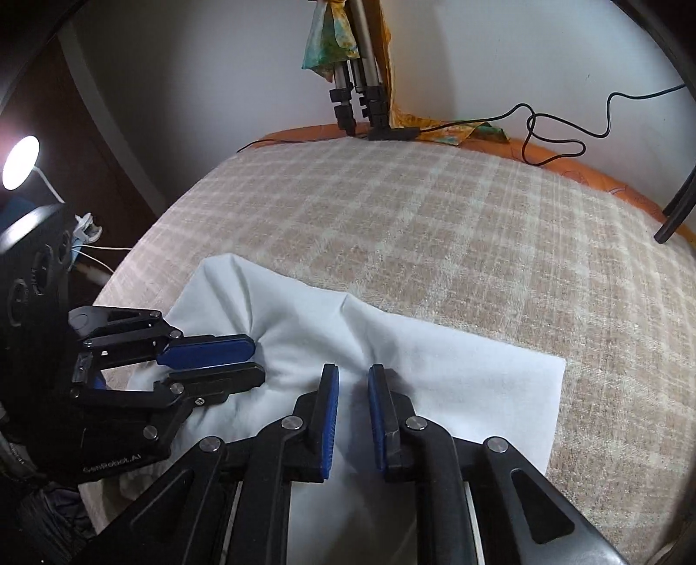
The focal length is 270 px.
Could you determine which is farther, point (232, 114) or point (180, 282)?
point (232, 114)

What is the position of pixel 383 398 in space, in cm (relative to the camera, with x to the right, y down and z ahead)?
(1.3, 3.7, 9.3)

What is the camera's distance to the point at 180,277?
235mm

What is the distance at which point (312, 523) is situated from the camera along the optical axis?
3.50 inches

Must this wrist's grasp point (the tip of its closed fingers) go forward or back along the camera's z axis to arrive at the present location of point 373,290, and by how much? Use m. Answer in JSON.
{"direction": "forward", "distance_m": 0.039}

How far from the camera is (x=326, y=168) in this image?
0.923 feet

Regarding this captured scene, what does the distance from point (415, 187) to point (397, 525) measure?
9.74 inches

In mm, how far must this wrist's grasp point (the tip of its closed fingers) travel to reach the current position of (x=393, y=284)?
65

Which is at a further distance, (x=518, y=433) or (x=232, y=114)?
(x=232, y=114)

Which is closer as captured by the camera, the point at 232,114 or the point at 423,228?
the point at 423,228

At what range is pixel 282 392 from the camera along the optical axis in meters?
0.132

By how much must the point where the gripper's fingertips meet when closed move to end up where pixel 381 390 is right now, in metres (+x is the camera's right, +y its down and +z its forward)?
(0.011, -0.001, -0.031)

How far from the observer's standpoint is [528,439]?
0.300 feet

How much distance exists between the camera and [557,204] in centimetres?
17.8

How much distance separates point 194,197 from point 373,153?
11.18 inches

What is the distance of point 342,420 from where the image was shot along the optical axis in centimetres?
11.4

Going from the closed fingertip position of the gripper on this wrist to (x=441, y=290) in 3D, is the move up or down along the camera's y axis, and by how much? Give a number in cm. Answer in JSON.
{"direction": "up", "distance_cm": 4.1}

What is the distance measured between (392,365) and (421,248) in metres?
0.092

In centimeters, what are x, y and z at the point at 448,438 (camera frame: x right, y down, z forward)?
(3.0, 4.2, 6.8)

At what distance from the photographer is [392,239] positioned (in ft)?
0.625

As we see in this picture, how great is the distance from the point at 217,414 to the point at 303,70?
1.778 ft

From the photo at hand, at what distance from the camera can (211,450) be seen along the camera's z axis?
62 mm

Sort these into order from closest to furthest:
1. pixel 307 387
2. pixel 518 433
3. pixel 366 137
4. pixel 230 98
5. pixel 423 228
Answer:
pixel 518 433
pixel 307 387
pixel 423 228
pixel 366 137
pixel 230 98

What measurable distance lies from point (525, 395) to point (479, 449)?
0.058 m

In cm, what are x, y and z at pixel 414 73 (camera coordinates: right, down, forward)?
(9.2, -31.5, 26.7)

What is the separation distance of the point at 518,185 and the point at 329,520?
0.957 ft

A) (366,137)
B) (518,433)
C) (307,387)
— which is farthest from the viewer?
(366,137)
